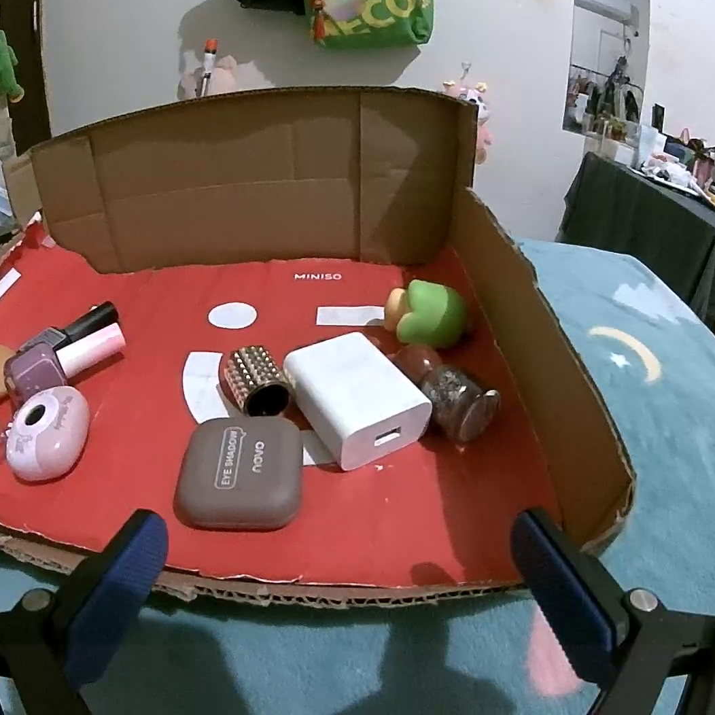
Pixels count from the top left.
**For the studded tube at [255, 380] to reach the location of the small jar at [463, 403], what distances along the camera's left/right, up/down and forward/back are needed? Report lengths in centimeters.**
9.0 cm to the right; 1.0 cm down; 0.8 cm back

**To place the brown eye-shadow case at [238, 472] at the horizontal centre of the image, should we move it left or right?**
right

**How should the white charger at [357, 397] be displaced, using the camera's left/right, up/down and forward/back directions, so that it sits where the brown eye-shadow case at [238, 472] is? Report lengths in centimeters.**
4.6 cm to the left; 2.8 cm down; 2.1 cm back

**With respect to the image's vertical axis, is the brown eye-shadow case at [238, 472] displaced down or up from the cardboard tray at [541, 357]?**
down

